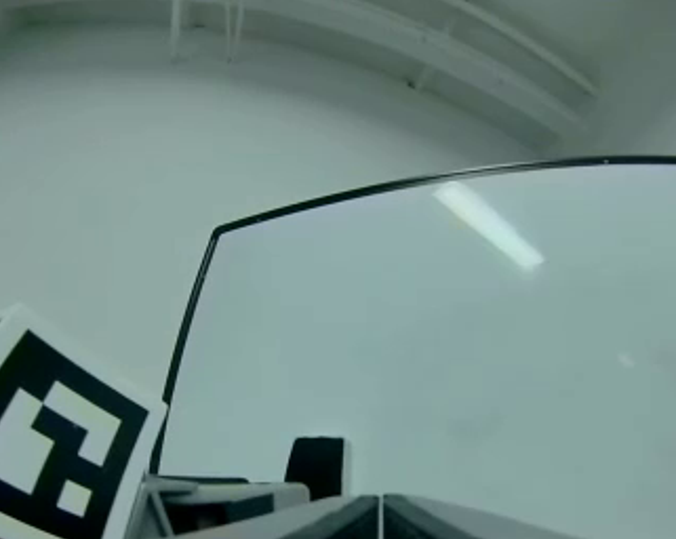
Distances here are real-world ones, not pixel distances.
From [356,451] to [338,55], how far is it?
7.076ft

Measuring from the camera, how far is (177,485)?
0.329ft

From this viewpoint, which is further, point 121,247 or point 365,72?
point 365,72

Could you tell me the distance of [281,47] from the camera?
1709 mm

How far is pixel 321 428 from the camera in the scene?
288 mm

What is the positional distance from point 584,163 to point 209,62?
5.492ft

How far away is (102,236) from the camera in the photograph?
0.82 meters

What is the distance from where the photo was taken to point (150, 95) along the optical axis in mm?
1195

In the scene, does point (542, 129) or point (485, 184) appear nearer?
point (485, 184)

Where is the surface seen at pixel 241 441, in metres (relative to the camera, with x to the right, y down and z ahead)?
(-0.111, 0.182, 0.310)

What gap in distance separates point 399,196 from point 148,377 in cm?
66.1

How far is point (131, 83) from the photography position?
3.972ft

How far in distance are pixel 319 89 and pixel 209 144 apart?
27.91 inches

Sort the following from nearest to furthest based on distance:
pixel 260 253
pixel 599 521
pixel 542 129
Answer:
pixel 599 521 → pixel 260 253 → pixel 542 129

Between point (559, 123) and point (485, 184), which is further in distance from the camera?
point (559, 123)

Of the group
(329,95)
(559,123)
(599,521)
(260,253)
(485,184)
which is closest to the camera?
(599,521)

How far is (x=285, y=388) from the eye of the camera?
0.33m

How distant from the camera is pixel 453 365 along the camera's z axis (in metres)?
0.28

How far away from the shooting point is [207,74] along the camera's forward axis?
4.501ft

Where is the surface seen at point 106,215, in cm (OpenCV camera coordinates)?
(-67.4, -17.7, 85.7)

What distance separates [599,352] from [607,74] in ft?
8.03

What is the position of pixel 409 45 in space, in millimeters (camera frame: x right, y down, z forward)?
(344, -1224, 1569)

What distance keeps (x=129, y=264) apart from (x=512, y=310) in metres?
0.90
